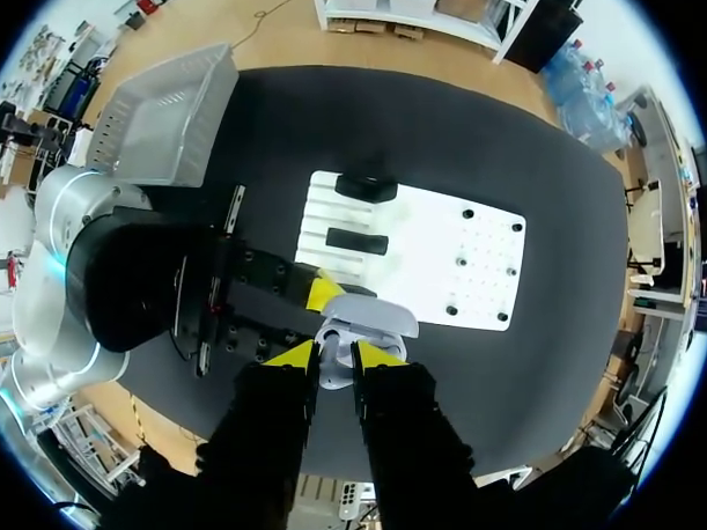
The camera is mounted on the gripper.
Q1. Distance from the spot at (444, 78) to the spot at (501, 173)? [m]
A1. approx 1.197m

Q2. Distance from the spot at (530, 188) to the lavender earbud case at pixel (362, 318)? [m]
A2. approx 0.340m

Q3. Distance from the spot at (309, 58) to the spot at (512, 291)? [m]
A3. approx 1.510m

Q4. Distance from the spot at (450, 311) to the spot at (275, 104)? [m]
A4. approx 0.372m

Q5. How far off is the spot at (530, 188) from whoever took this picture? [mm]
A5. The depth is 281mm.

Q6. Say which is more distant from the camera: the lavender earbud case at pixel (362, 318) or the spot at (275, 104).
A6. The spot at (275, 104).

